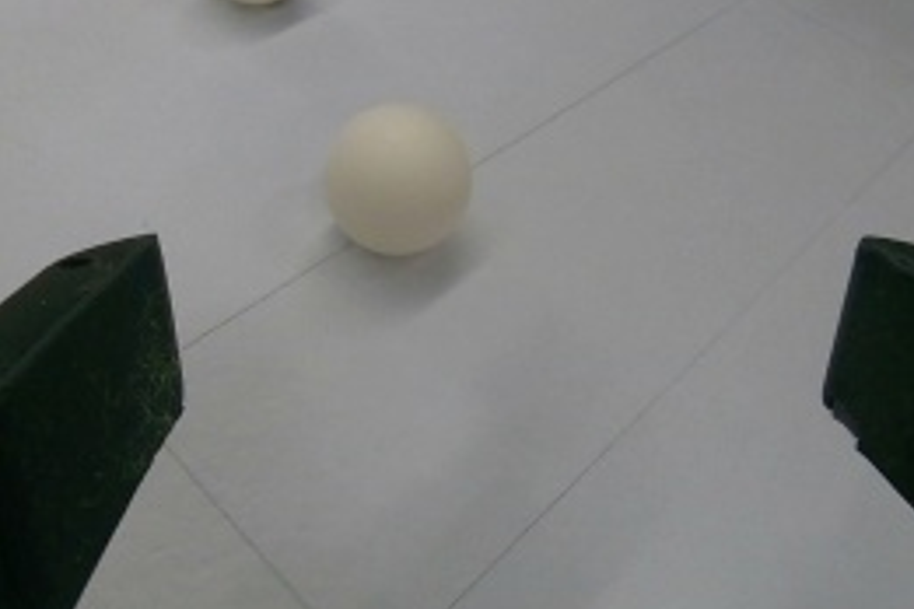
The white ball at pixel x=400, y=159 is approximately four centimetres in width.
